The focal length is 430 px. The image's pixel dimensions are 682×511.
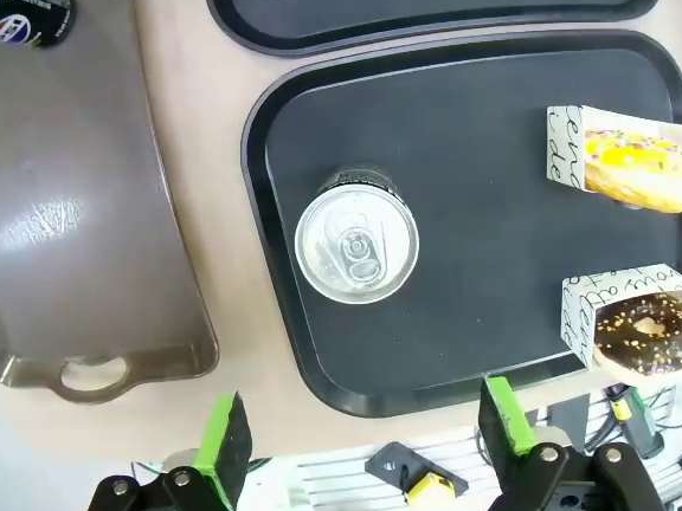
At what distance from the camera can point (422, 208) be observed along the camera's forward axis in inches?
11.34

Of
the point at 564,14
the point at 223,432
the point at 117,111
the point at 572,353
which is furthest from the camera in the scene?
the point at 572,353

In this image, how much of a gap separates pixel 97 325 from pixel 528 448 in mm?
349

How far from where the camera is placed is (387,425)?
13.71 inches

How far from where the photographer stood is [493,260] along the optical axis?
0.30 meters

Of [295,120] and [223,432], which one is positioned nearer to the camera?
[223,432]

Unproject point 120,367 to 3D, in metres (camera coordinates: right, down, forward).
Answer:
(-0.196, 0.095, 0.334)

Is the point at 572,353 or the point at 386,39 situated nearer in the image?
the point at 386,39

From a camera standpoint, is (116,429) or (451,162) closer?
(451,162)

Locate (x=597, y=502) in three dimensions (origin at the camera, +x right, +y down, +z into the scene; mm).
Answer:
(61, 59, 78)

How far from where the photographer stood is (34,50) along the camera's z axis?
25.4 cm

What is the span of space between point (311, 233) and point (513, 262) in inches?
7.27

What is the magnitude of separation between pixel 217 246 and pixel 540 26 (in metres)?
0.28

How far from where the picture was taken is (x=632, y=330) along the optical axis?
25.1 cm

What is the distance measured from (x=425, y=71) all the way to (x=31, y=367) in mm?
442

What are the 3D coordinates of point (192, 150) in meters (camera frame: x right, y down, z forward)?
(-0.104, -0.074, 0.282)

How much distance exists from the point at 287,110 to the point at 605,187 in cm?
20.3

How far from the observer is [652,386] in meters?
0.22

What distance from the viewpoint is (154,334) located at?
1.070 ft

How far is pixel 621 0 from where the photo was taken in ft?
0.75

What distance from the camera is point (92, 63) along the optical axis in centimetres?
25.9

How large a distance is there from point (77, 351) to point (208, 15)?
304 mm

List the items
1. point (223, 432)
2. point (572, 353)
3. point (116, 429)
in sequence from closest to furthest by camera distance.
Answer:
point (223, 432) → point (572, 353) → point (116, 429)
